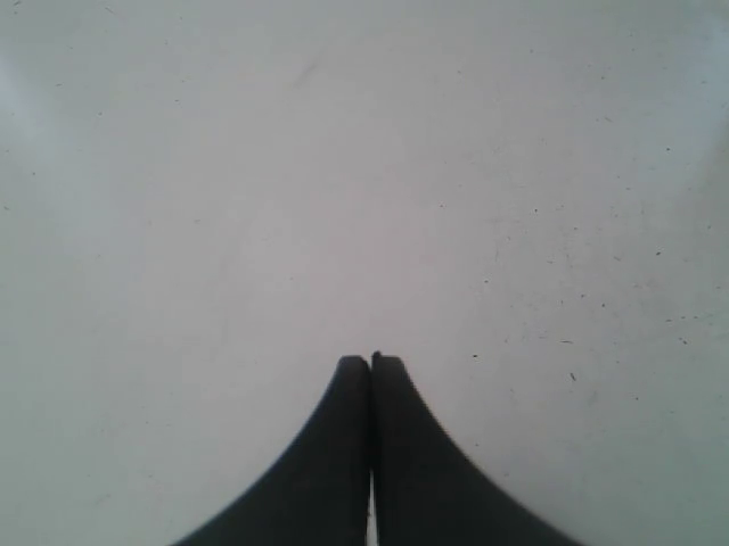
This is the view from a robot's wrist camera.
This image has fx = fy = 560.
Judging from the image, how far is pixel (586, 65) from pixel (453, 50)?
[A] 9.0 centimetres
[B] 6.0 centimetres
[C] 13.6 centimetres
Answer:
A
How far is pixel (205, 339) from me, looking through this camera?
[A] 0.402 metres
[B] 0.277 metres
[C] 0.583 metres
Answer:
B
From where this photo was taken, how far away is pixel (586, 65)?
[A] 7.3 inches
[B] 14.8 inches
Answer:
B
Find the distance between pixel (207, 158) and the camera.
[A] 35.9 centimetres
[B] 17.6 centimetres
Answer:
A
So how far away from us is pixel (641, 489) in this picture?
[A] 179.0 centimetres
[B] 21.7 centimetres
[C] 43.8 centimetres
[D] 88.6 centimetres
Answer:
B
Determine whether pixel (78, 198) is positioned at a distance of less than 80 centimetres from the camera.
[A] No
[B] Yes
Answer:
B
